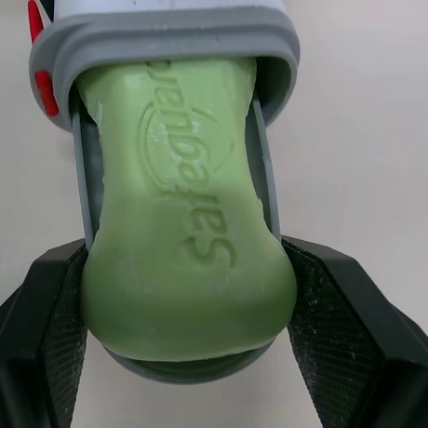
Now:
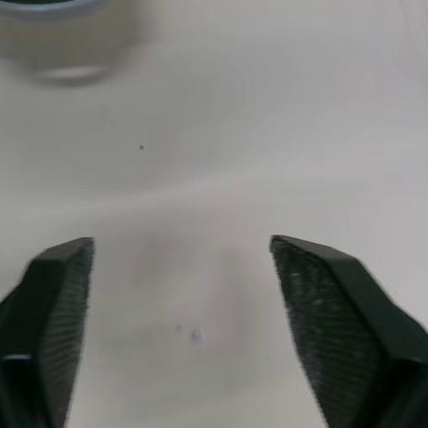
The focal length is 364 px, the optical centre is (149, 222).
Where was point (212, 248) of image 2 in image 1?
hidden
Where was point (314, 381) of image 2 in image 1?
on the gripper
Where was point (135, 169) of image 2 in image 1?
hidden
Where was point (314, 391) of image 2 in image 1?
on the gripper
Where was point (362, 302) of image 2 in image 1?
on the gripper
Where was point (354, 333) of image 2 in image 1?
on the gripper
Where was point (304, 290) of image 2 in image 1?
on the gripper
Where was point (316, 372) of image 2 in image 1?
on the gripper
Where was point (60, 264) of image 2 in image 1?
on the gripper
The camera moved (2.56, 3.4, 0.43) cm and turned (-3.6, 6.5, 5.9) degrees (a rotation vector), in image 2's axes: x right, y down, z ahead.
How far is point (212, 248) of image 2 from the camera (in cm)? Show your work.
Same point in image 1: hidden, so can't triangulate
Depth: about 12.7 cm
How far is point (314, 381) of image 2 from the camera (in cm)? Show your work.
Same point in image 1: it moves with the camera, so can't triangulate
Depth: about 7.8 cm
